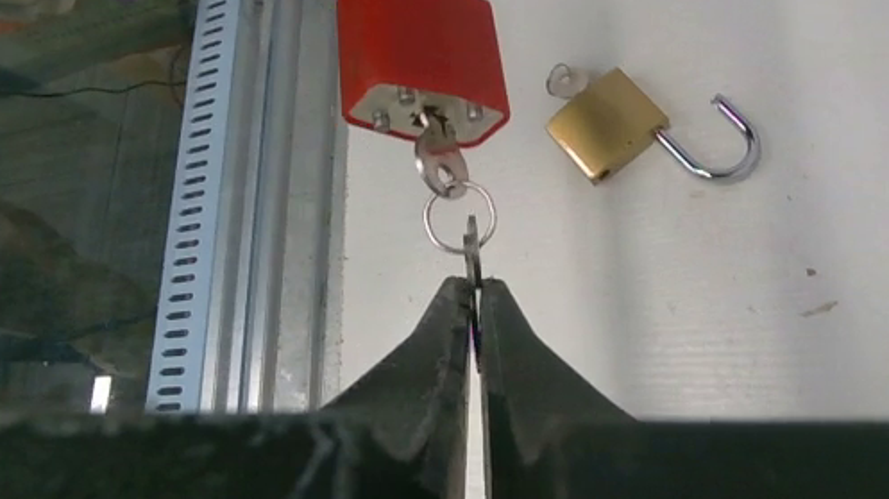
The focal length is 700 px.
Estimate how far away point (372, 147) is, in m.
0.40
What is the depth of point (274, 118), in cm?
43.8
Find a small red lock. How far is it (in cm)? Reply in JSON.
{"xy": [419, 49], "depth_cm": 13.5}
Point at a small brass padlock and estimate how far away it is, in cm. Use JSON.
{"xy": [610, 120], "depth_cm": 34.0}
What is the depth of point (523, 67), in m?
0.38
